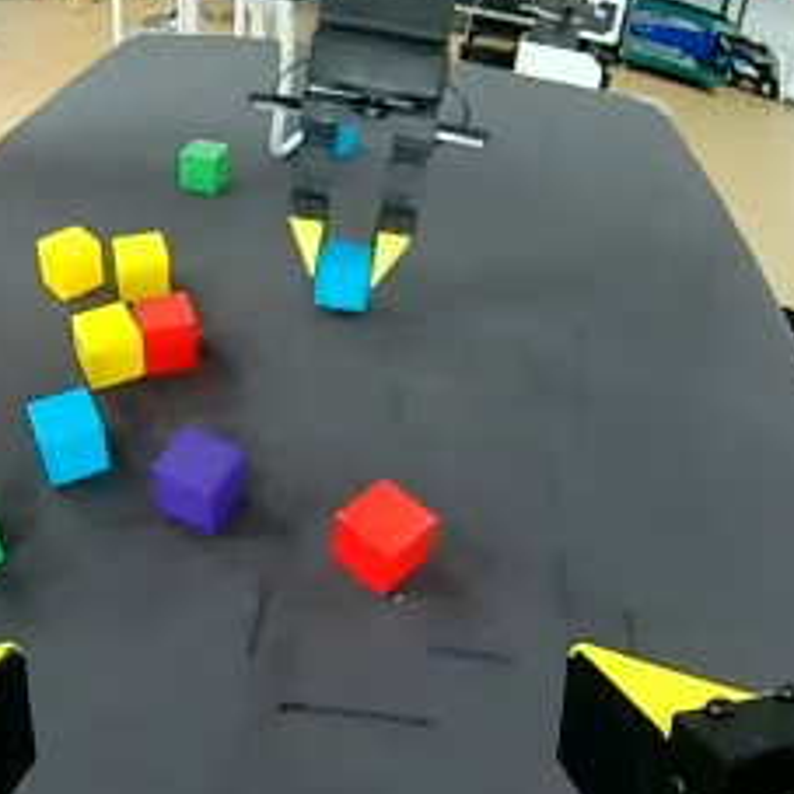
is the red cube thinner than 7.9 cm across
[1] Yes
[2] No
1
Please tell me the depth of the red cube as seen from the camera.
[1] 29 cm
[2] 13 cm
1
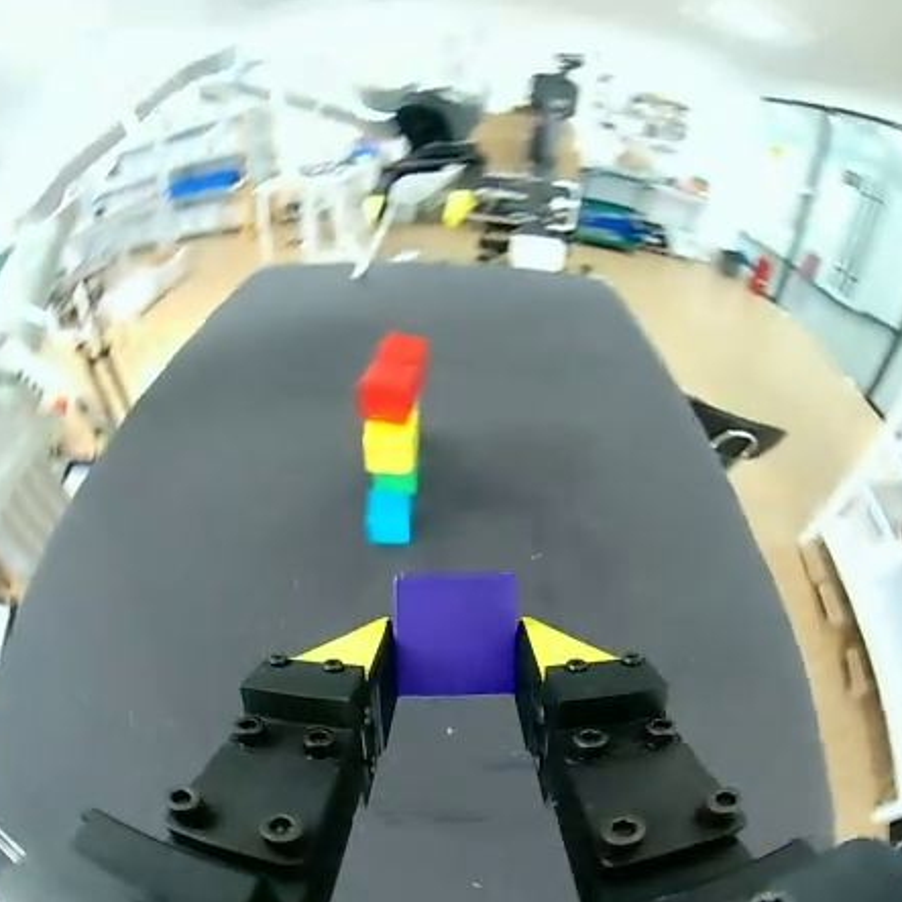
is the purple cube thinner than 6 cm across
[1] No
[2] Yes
2
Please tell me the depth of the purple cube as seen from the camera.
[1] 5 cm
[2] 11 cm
2
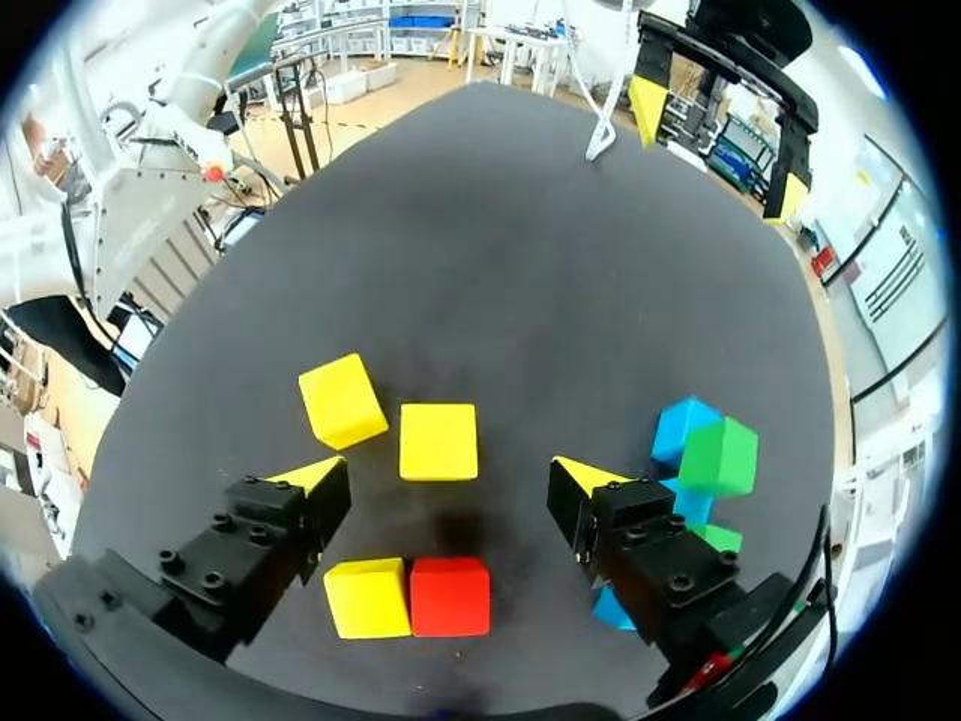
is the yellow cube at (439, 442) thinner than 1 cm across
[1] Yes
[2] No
2
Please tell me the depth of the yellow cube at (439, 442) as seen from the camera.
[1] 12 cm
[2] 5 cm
1
